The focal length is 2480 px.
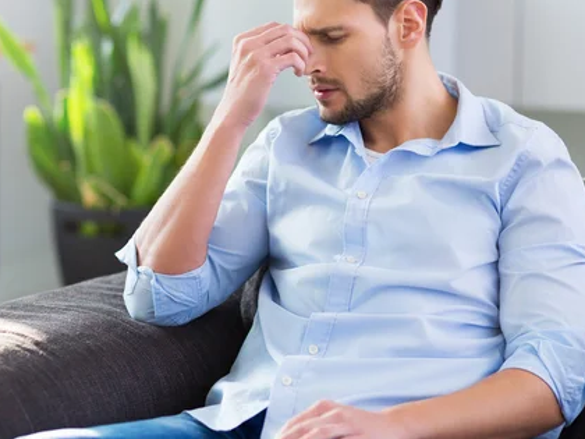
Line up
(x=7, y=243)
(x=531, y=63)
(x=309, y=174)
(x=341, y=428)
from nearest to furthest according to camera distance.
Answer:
1. (x=341, y=428)
2. (x=309, y=174)
3. (x=531, y=63)
4. (x=7, y=243)

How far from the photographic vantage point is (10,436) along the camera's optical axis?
3.03 meters

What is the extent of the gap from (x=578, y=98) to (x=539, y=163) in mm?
2842

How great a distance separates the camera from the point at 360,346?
128 inches

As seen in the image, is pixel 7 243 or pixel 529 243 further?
pixel 7 243

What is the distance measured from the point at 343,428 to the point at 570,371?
1.12ft

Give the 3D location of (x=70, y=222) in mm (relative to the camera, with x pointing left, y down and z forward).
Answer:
(622, 8, 6939)

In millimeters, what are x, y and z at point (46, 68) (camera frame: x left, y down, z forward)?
(790, -484, 7961)

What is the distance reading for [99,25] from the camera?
22.8 feet

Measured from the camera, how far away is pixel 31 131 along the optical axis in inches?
271

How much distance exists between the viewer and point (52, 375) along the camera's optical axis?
3.17 meters

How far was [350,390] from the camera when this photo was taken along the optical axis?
10.4 ft

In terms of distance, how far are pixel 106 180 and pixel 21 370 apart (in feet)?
11.9

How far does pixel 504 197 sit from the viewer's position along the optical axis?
3277 mm

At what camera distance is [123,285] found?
375 centimetres

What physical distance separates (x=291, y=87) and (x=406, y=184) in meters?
3.18

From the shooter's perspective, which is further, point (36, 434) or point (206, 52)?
point (206, 52)

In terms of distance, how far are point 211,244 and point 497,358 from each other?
505 millimetres

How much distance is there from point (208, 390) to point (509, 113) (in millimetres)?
578

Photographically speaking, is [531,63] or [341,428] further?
[531,63]

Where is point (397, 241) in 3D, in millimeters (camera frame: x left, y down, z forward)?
(-141, 30, 3319)

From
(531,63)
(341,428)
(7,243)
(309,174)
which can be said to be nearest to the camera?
(341,428)

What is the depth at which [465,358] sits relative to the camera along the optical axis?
3.18 meters
